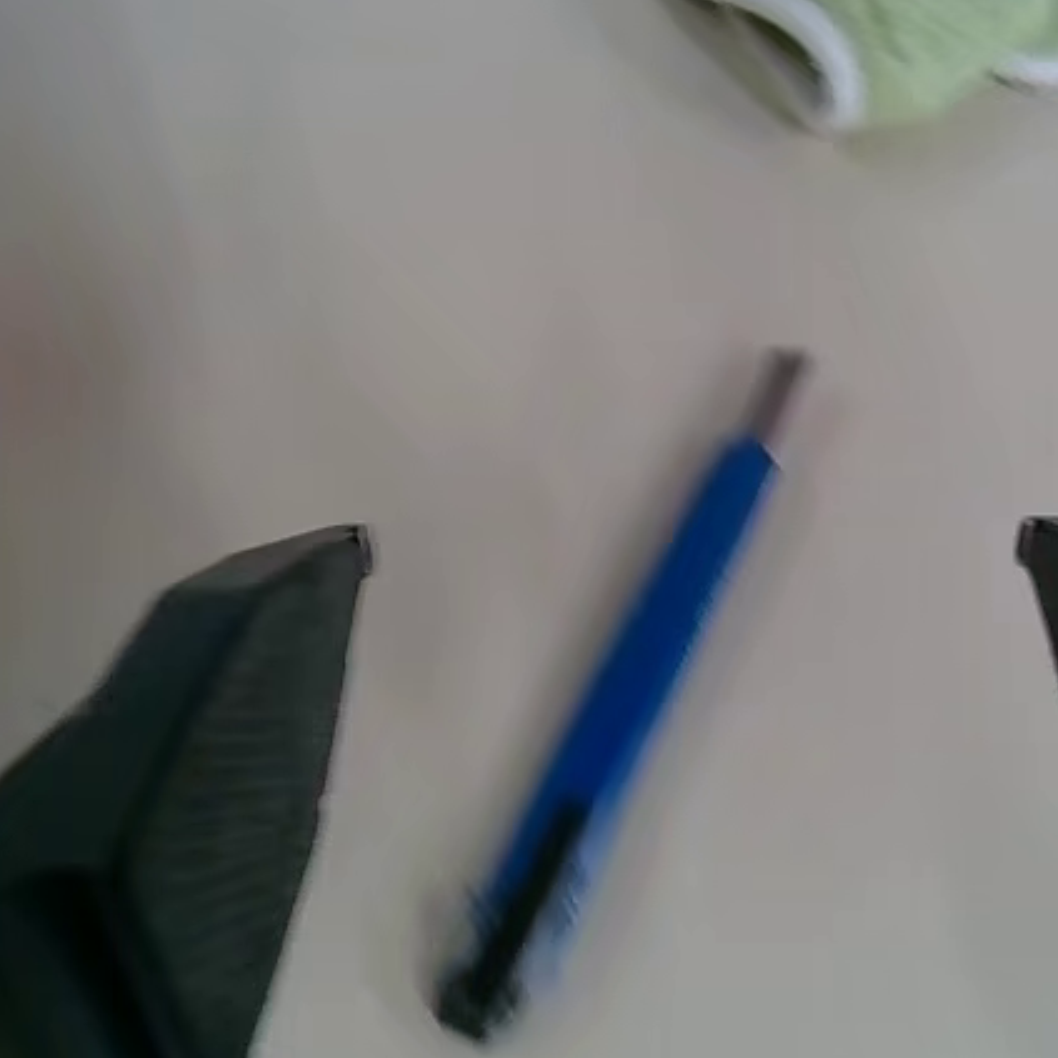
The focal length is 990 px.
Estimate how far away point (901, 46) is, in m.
0.27
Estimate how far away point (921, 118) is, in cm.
28.0
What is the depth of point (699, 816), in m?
0.17
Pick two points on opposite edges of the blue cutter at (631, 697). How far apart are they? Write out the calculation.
Physical size ≈ 14.8 cm
Opposite edges: (463, 1035), (802, 357)
Size in pixels = √((802 - 463)² + (1035 - 357)²) = 758 px
